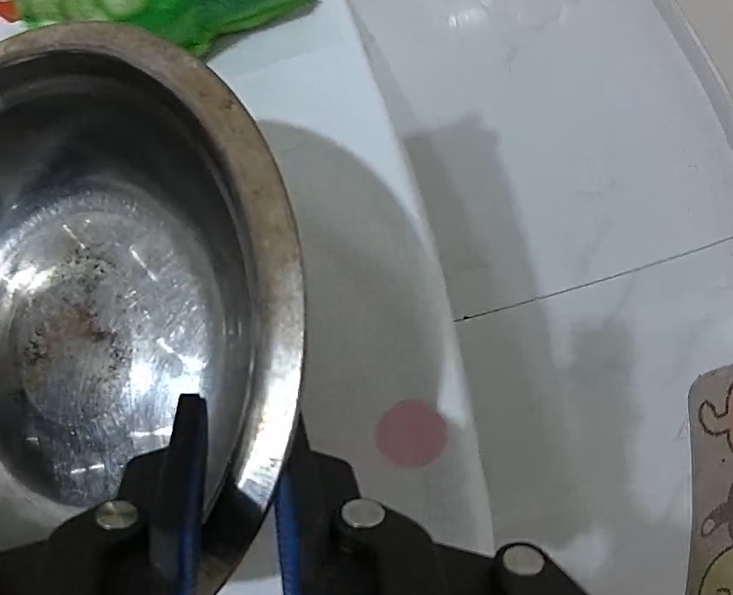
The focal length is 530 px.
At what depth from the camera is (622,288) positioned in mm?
852

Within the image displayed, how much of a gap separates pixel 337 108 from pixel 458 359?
109mm

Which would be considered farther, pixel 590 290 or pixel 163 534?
pixel 590 290

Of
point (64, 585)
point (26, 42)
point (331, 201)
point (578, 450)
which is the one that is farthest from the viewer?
point (578, 450)

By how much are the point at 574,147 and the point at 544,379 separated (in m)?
0.420

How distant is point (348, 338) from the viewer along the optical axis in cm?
18.9

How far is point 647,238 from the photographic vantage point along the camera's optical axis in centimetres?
85.9

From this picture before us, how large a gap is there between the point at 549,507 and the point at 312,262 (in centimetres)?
77.7

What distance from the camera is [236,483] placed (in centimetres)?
9.3

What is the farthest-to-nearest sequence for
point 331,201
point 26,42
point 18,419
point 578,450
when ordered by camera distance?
point 578,450
point 331,201
point 18,419
point 26,42

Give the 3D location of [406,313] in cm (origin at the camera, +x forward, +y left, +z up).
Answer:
(18.8, -1.4, -0.5)

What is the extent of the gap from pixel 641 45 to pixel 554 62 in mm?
215

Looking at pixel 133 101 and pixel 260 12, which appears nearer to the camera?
pixel 133 101

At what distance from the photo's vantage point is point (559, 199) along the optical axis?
901 mm

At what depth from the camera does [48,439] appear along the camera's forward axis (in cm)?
15.2

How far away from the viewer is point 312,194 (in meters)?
0.202

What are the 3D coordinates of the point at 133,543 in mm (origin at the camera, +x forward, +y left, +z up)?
(69, 34, -38)

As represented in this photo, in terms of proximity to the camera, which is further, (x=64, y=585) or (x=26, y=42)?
(x=26, y=42)

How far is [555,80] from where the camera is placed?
3.090 feet

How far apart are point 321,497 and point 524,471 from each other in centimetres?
82.0

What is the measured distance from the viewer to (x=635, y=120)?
2.942ft

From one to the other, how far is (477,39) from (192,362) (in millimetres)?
1040

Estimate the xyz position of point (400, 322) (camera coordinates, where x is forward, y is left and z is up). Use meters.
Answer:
(0.188, -0.012, -0.009)
